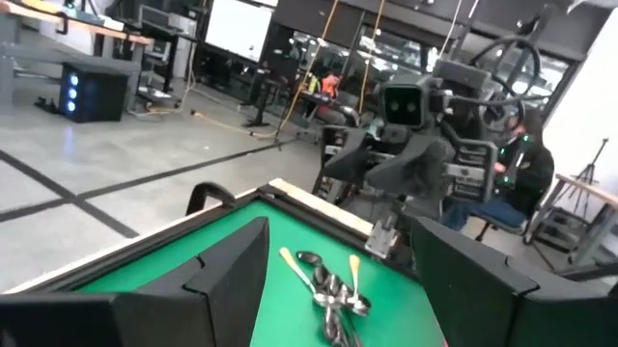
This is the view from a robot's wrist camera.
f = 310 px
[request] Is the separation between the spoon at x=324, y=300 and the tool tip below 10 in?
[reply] no
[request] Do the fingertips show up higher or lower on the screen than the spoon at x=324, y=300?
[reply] higher
